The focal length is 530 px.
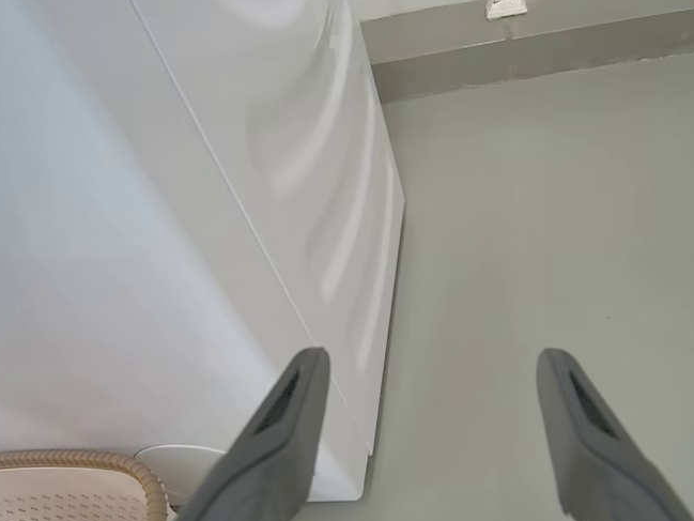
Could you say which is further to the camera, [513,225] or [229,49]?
[513,225]

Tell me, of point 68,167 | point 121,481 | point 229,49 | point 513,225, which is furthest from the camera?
point 513,225

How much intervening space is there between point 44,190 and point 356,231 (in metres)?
0.272

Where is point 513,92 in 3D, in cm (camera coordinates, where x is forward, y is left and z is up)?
(80.5, -26.0, 26.3)

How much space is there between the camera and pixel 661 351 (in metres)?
0.421

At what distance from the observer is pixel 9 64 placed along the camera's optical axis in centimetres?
18.1

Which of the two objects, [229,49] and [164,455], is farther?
[164,455]

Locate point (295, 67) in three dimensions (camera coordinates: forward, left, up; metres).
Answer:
(0.359, 0.033, 0.127)

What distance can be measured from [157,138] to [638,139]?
621 mm

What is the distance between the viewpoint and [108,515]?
0.412 metres

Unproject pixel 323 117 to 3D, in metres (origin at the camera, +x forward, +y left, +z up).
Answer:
(0.405, 0.017, 0.108)

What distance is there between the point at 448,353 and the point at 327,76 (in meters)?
0.270

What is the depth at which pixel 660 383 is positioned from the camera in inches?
15.83

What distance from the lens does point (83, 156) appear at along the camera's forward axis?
20.2 cm

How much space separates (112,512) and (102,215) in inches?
11.40

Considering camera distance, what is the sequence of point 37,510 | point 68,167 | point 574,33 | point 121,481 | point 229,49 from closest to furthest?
point 68,167, point 229,49, point 121,481, point 37,510, point 574,33

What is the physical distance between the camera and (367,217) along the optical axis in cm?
49.0

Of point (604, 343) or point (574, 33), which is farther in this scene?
point (574, 33)

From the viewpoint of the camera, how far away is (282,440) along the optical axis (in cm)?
8.0

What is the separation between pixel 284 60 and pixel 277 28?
1.9 centimetres

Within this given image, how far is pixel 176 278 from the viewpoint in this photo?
0.791ft

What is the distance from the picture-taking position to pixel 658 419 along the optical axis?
1.255 ft

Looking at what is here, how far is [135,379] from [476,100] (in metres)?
0.689
